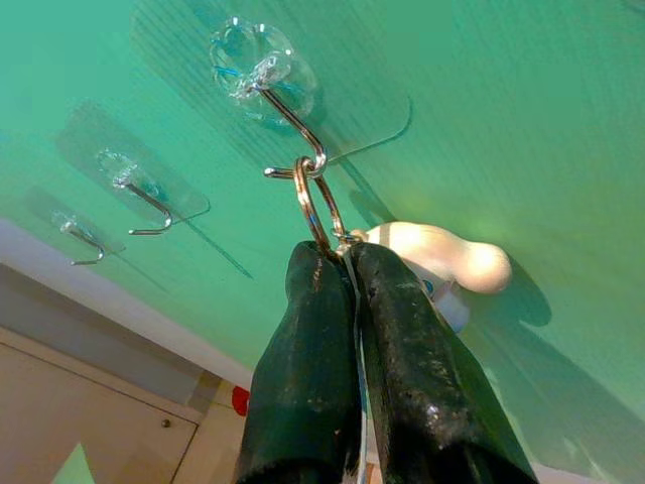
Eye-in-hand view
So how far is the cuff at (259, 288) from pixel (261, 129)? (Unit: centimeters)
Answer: can't see any cuff
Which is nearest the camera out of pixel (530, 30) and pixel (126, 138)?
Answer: pixel (530, 30)
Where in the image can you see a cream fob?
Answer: (444, 253)
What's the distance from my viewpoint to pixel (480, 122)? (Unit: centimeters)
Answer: about 9.1cm
